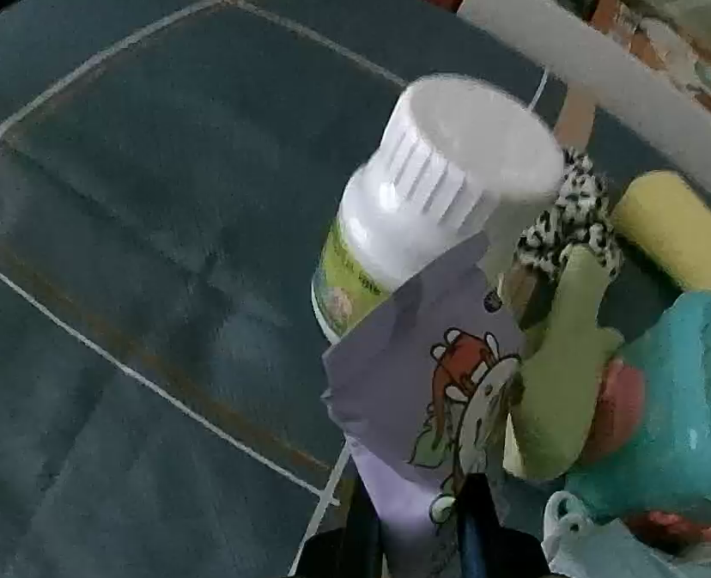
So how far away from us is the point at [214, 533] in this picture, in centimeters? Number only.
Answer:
15.2
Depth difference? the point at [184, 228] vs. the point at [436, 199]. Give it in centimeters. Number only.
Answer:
7.4
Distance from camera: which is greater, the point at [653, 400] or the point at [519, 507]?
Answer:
point at [519, 507]
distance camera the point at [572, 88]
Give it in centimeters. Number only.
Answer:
37.2
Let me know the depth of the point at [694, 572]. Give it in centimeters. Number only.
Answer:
13.2
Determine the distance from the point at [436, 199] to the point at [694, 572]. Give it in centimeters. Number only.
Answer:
14.9
